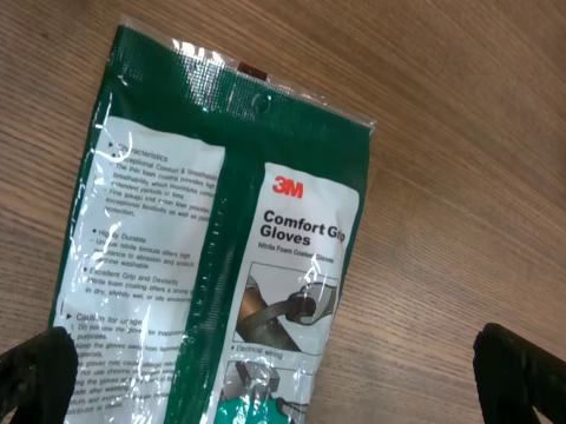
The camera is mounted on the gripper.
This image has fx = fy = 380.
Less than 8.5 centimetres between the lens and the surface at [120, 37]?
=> No.
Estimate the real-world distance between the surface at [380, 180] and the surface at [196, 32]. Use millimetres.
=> Close to 130 millimetres.
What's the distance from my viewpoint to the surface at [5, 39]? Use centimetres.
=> Roughly 14.6 centimetres from the viewpoint.
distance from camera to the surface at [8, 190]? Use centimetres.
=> That's 14.7 centimetres.
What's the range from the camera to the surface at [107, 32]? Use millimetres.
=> That's 163 millimetres.
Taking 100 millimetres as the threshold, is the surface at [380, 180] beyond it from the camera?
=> Yes.
